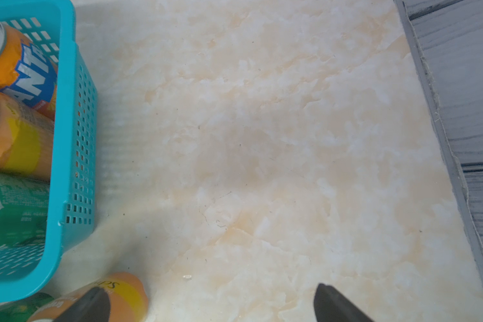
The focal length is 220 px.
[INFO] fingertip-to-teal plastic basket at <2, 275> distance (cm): 19
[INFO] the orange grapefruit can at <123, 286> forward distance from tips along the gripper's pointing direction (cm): 8
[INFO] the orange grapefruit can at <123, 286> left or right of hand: left
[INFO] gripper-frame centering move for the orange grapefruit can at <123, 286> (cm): 9 left; 11 down
